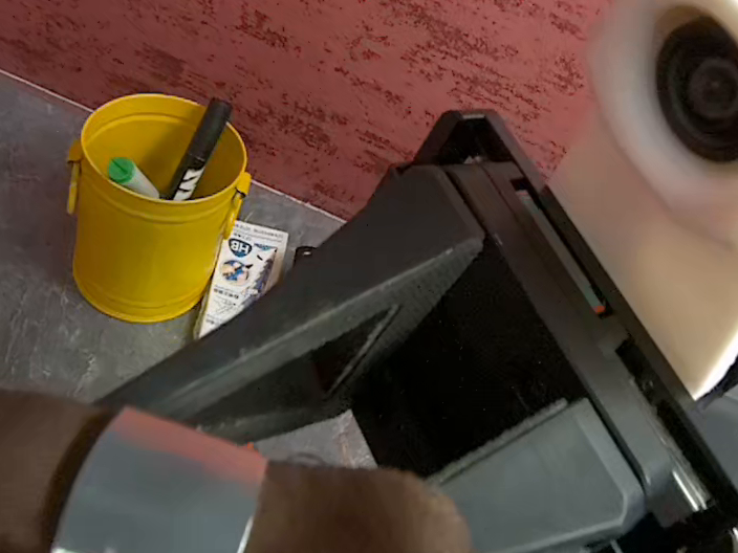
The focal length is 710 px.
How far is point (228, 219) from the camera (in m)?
0.467
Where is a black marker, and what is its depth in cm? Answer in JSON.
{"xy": [202, 146], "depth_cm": 46.4}
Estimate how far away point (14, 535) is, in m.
0.078
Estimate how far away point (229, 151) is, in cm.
47.3
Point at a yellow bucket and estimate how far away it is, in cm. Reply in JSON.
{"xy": [147, 246], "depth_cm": 44.0}
